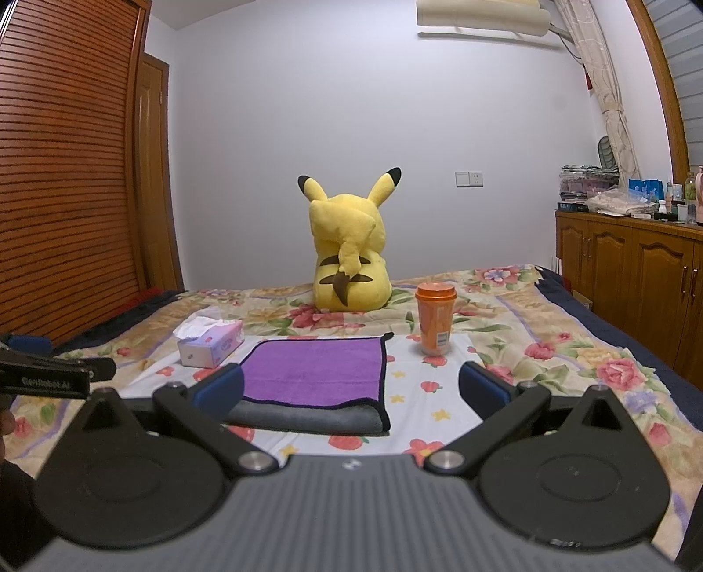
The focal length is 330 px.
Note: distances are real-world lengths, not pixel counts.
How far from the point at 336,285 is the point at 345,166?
1169 millimetres

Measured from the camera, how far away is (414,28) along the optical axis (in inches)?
61.34

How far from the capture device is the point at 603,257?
1276 mm

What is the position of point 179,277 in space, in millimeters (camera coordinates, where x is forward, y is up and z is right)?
(2041, 81, -1223)

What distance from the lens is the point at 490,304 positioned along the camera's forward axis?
2.998 ft

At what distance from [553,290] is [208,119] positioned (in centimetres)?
220.4

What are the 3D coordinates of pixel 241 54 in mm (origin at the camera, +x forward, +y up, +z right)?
(1688, 1591, -767)

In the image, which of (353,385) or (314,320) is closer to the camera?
(353,385)

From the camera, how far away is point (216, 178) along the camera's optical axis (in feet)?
6.29

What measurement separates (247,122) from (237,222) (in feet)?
2.17

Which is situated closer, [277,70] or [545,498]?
[545,498]

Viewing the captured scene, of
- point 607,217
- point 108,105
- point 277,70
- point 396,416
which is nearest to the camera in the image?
point 396,416

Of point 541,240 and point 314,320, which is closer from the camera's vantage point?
point 314,320

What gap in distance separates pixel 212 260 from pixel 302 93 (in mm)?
1251

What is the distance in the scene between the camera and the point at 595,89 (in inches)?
49.70

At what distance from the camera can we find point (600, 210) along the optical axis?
4.183ft

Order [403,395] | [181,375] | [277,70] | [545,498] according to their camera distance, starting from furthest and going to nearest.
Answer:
1. [277,70]
2. [181,375]
3. [403,395]
4. [545,498]

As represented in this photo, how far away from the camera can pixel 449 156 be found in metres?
1.76

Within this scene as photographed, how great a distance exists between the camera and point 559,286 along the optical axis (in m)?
0.98

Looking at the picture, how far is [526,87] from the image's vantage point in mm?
1567

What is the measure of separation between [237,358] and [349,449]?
1.239 feet

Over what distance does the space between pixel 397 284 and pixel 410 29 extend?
168.5 cm

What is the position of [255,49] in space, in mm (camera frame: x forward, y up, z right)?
(1673, 1610, -671)
